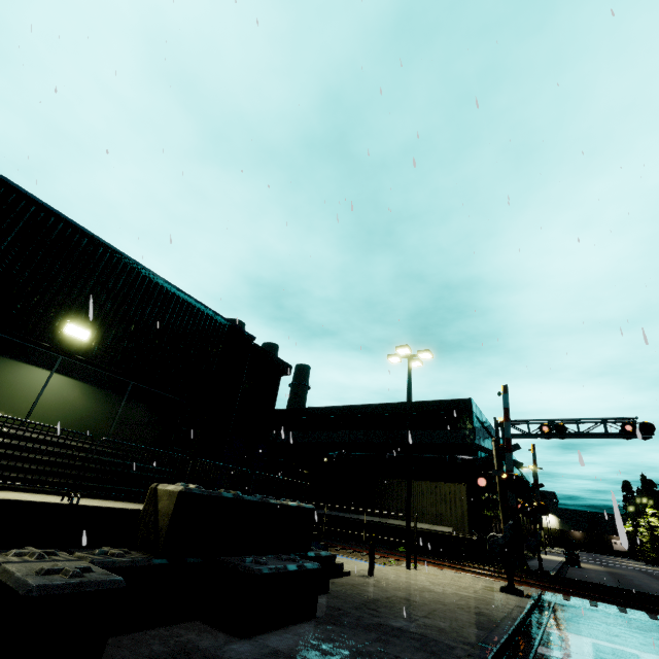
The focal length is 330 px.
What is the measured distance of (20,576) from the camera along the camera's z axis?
3.33 meters

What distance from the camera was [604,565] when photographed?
4191 centimetres

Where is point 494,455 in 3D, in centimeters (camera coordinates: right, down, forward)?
(684, 522, 1363)

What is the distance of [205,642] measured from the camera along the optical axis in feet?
14.9

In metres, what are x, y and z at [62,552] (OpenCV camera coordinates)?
(-3.69, 3.08, 4.55)

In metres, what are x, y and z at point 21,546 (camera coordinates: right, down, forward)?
(-4.19, 2.94, 4.47)

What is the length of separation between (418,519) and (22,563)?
68.9 ft

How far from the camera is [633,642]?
8.59 meters

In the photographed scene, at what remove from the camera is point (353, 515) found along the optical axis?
888 inches

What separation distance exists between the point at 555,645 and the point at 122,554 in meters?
9.38

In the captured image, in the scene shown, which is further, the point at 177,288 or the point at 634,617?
the point at 634,617

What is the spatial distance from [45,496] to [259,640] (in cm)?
427

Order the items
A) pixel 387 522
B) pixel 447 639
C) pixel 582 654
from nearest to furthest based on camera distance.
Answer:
pixel 447 639
pixel 582 654
pixel 387 522

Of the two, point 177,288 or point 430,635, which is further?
point 177,288

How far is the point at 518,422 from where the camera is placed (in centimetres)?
2336

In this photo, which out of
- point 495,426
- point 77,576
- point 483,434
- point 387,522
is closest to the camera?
point 77,576

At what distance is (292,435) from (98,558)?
31119 millimetres

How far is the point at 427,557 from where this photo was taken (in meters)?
17.4

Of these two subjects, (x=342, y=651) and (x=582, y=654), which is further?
(x=582, y=654)

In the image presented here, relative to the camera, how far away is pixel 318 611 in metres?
6.58

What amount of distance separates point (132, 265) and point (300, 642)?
8239 millimetres

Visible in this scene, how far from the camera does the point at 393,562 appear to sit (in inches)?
615

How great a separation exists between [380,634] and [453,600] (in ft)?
15.7
